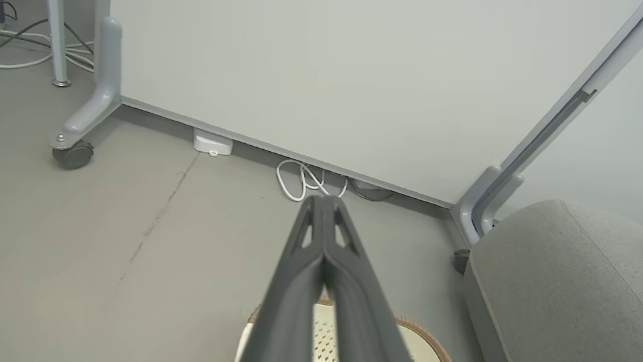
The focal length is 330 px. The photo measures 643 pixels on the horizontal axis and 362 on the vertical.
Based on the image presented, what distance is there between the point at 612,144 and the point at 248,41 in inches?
36.68

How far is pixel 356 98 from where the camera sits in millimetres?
734

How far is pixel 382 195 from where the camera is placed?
95.5 centimetres

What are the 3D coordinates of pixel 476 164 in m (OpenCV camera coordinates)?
(0.413, -0.043, 0.847)

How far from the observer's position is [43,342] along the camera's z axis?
0.418 meters

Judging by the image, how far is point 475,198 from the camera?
0.912 meters

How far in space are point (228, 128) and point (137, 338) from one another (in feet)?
1.571

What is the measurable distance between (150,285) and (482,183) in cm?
82.4

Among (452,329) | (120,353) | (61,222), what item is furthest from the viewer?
(452,329)

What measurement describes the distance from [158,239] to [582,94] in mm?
961

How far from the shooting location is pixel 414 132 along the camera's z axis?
0.786m

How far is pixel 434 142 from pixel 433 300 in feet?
1.247

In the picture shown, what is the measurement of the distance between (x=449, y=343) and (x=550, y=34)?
0.675m

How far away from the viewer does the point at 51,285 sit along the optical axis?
1.550 ft

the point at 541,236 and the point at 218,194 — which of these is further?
the point at 218,194

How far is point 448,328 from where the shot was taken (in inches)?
27.01

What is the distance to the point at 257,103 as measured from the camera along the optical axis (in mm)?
744

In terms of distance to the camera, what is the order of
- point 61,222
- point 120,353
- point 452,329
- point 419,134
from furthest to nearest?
point 419,134 → point 452,329 → point 61,222 → point 120,353

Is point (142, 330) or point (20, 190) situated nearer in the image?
point (142, 330)

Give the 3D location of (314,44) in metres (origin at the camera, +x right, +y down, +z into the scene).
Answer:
(-0.013, -0.280, 0.661)

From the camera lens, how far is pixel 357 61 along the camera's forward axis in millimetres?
682

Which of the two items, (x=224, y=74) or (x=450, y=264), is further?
(x=450, y=264)

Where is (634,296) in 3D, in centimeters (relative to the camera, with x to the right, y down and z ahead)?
(42.8, 15.8, 41.1)
